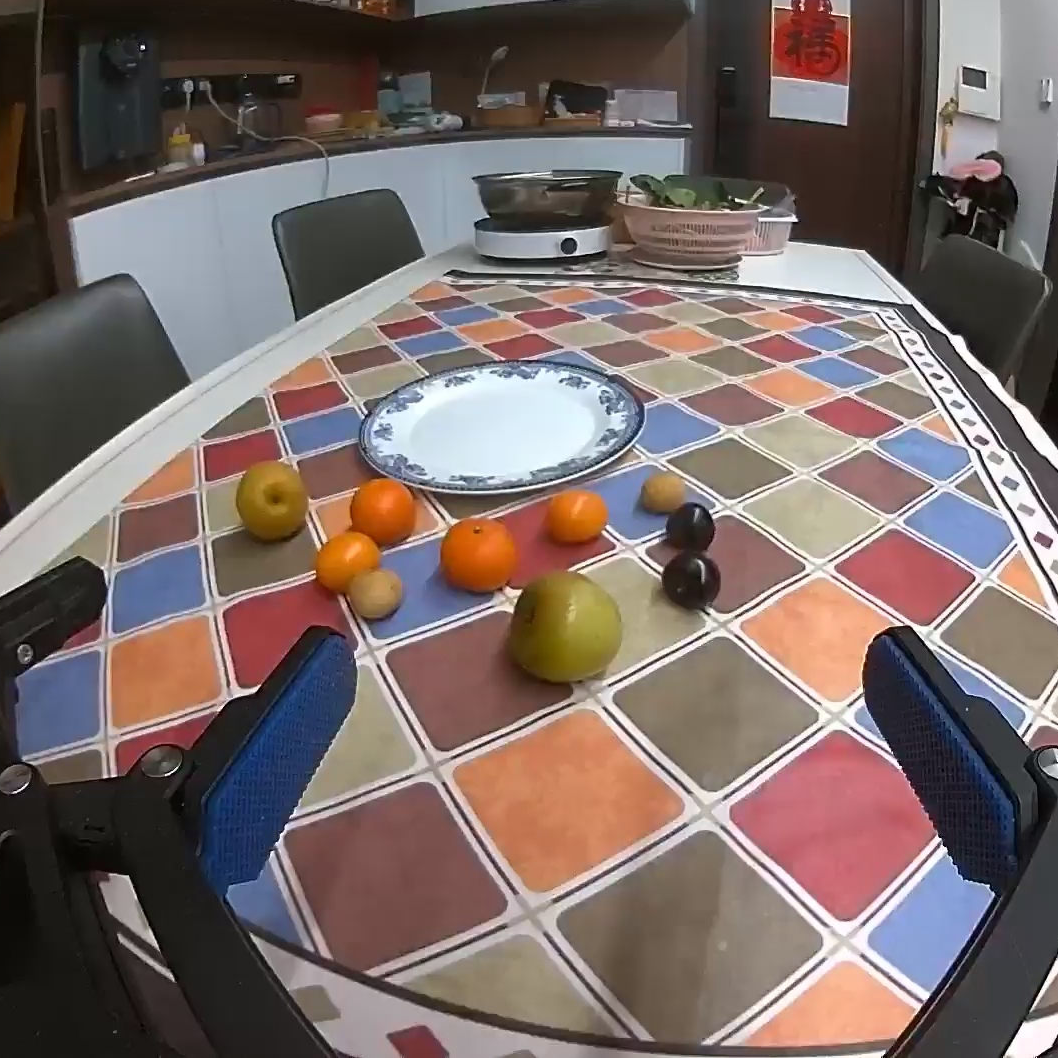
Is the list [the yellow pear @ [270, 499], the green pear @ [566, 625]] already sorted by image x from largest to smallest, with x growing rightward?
no
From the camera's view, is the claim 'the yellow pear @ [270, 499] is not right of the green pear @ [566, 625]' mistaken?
no
